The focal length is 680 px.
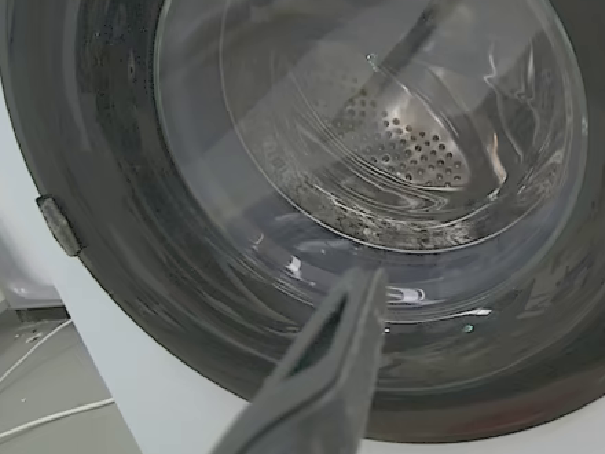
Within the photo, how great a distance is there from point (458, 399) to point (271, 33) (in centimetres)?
29.5

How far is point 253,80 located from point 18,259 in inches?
45.19

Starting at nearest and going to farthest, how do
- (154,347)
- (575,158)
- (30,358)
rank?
(575,158), (154,347), (30,358)

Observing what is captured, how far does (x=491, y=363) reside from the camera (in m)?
0.479

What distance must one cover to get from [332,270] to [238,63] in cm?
16.7

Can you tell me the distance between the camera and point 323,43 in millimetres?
482

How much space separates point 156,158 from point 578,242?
303mm

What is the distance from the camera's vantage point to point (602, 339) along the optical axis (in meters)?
0.427

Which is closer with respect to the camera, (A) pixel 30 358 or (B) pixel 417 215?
(B) pixel 417 215

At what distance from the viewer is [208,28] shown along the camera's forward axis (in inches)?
19.35

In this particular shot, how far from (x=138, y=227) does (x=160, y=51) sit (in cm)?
12.9

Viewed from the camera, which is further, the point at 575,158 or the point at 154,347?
the point at 154,347

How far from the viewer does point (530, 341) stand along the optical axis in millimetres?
458

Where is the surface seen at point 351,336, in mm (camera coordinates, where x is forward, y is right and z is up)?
(95, 7, -15)

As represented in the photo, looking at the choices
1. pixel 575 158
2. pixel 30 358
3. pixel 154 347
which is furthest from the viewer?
pixel 30 358

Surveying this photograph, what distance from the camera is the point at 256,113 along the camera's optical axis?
52.4 cm

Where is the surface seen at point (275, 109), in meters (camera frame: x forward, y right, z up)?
(0.519, -0.018, 0.086)

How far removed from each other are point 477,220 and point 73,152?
0.285 meters

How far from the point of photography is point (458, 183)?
497 mm

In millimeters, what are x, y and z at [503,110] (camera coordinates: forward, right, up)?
(452, 135, 82)

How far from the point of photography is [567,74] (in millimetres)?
392

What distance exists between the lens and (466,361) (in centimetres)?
48.9
